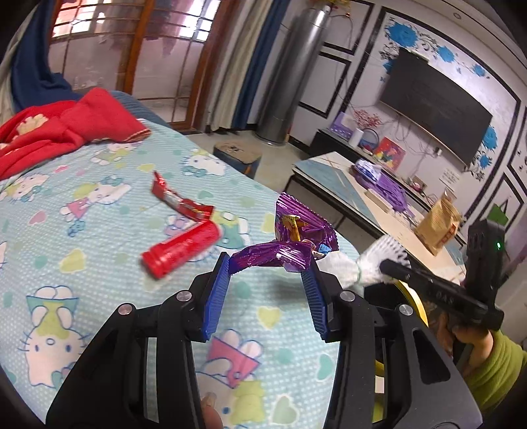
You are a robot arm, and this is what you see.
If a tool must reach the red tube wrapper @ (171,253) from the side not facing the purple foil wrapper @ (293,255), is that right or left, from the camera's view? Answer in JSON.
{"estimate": "left"}
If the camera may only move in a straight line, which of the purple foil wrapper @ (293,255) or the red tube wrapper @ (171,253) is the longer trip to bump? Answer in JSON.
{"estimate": "the red tube wrapper"}
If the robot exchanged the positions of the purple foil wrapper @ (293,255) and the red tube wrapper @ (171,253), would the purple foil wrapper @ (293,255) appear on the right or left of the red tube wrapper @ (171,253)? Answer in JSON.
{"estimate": "left"}
